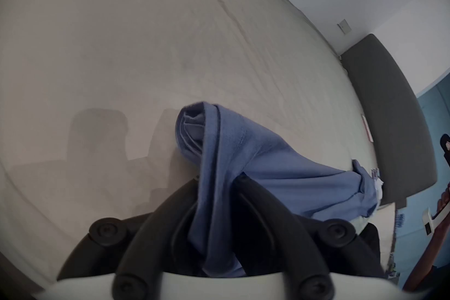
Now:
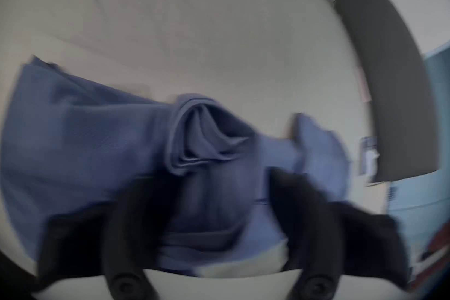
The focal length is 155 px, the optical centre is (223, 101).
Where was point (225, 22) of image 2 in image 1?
[317, 112]
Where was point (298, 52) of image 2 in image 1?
[337, 120]
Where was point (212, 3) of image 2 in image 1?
[311, 100]
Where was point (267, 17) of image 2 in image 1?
[325, 101]
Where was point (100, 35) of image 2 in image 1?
[290, 124]
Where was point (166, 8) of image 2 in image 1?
[302, 106]
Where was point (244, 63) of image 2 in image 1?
[326, 134]
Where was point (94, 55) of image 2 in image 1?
[293, 135]
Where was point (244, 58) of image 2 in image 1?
[326, 131]
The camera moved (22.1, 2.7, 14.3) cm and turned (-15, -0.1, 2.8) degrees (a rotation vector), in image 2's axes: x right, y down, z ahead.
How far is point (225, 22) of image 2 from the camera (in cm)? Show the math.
Match in image 1: (317, 112)
Lens distortion: too large to triangulate
Depth ≈ 17.6 cm
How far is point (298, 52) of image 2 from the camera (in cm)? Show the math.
Match in image 1: (337, 120)
Lens distortion: too large to triangulate
Depth ≈ 25.3 cm
